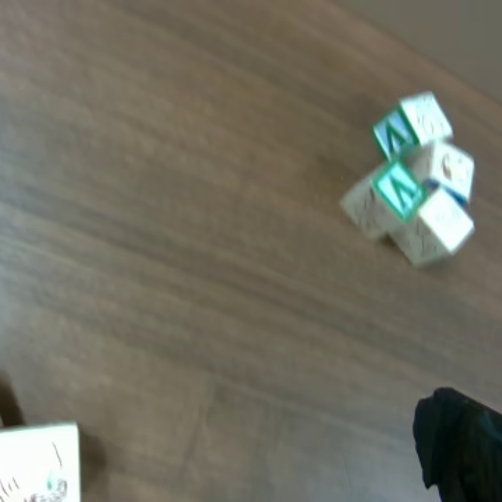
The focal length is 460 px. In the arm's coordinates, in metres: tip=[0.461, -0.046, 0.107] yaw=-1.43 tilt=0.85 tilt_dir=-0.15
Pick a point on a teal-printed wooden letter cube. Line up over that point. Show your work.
Teal-printed wooden letter cube: pixel (414, 125)
Spot straight below the gripper: (124, 413)
Gap right in the picture ~ 0.153 m
Gap up in the picture ~ 0.162 m
Picture right, in the arm's axes = (cos(yaw), sin(yaw)) = (cos(-1.43), sin(-1.43)) = (0.140, -0.990)
Picture up, in the arm's axes = (-sin(yaw), cos(yaw)) = (0.990, 0.140)
Move = gap right * picture right + gap up * picture up = 0.153 * (0.140, -0.990) + 0.162 * (0.990, 0.140) = (0.182, -0.129) m
Goal = tip + move = (0.461, -0.046) + (0.182, -0.129) = (0.643, -0.175) m
Length of the move = sqrt(0.182**2 + (-0.129)**2) = 0.223 m
Already lined up (within 0.02 m)? 0.223 >= 0.02, so no
